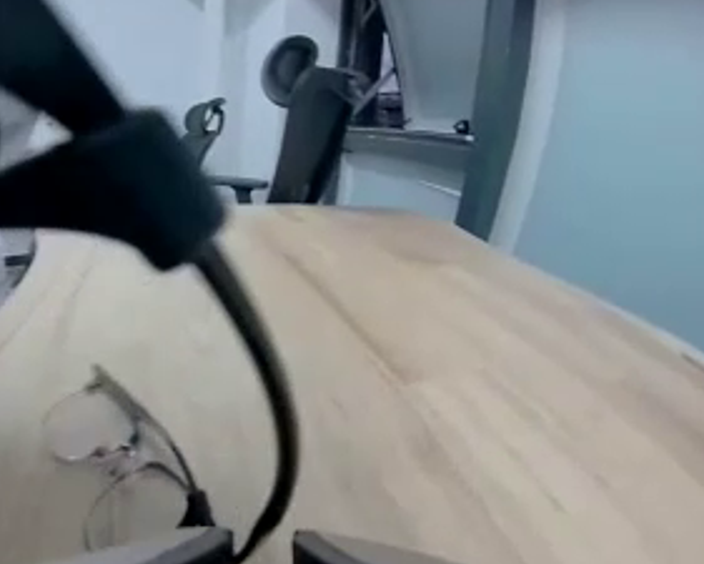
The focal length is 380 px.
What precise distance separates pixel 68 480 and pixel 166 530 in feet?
0.18

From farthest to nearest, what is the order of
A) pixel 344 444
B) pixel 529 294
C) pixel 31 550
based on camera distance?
pixel 529 294, pixel 344 444, pixel 31 550

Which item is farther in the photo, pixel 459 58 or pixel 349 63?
pixel 349 63

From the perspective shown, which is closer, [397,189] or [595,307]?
[595,307]

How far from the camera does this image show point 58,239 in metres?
0.44

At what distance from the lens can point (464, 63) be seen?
139.8 centimetres

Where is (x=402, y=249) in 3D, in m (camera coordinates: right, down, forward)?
(0.074, -0.048, 0.571)

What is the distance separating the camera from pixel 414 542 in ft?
0.45

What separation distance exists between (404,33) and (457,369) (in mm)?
1796

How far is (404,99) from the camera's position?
183.8 cm

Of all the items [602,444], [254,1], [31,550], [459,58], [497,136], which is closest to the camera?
[31,550]

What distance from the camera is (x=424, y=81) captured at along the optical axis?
166.4 cm

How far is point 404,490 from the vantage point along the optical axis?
0.16 metres

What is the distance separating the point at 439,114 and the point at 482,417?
1676mm

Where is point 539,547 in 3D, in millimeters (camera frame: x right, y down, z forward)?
(92, 115, 145)

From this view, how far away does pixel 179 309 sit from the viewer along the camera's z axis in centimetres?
29.3

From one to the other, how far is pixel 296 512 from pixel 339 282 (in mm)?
280

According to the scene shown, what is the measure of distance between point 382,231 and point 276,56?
19.31 inches

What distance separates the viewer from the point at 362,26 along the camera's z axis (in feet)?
5.54

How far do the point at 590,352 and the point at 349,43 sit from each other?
5.967 feet

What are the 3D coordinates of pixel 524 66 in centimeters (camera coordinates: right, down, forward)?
(48.3, -58.4, 98.4)

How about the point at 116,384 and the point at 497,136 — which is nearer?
the point at 116,384

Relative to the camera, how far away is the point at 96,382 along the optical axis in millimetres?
189
